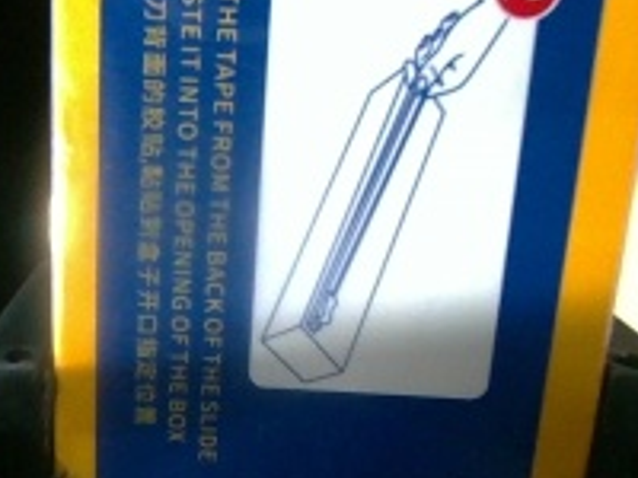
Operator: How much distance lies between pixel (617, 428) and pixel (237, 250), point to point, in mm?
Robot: 45 mm
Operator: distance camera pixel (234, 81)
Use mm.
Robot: 65 mm
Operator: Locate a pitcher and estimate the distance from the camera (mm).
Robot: not in view
